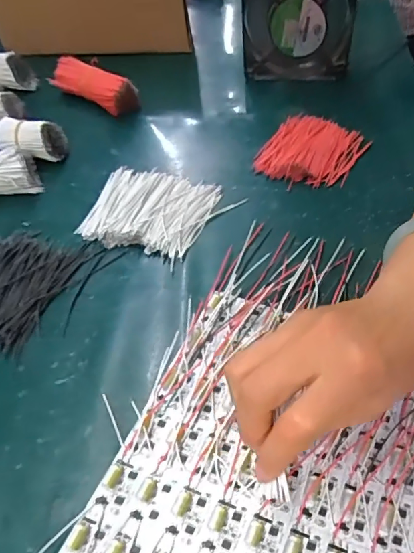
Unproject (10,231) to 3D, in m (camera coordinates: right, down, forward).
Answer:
(-0.154, -0.033, 0.417)

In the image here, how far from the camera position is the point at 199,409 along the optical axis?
0.298m

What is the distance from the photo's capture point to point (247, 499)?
10.12 inches

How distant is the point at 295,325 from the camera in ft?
0.756

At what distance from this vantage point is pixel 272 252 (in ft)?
1.241

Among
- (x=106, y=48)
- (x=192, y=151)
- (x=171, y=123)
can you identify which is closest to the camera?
(x=192, y=151)

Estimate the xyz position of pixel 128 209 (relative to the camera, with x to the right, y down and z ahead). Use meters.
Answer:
(-0.061, -0.054, 0.416)

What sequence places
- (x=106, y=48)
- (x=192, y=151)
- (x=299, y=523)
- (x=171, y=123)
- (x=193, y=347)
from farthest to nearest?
1. (x=106, y=48)
2. (x=171, y=123)
3. (x=192, y=151)
4. (x=193, y=347)
5. (x=299, y=523)

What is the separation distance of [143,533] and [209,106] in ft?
1.439

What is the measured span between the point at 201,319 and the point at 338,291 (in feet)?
0.358

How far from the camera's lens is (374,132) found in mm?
481

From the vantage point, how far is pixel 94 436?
29.5 centimetres

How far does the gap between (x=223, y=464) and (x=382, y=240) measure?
233mm

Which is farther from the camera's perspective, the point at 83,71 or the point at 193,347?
the point at 83,71

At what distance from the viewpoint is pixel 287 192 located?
0.433 meters

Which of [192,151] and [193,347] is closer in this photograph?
[193,347]

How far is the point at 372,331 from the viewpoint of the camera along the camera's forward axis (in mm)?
219

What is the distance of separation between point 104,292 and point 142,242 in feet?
0.178

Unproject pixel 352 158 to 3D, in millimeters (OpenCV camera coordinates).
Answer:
(152, -118, 460)

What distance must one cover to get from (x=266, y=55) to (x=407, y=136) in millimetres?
185

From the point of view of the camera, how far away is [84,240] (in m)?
0.408

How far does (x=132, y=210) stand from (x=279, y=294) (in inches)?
5.87
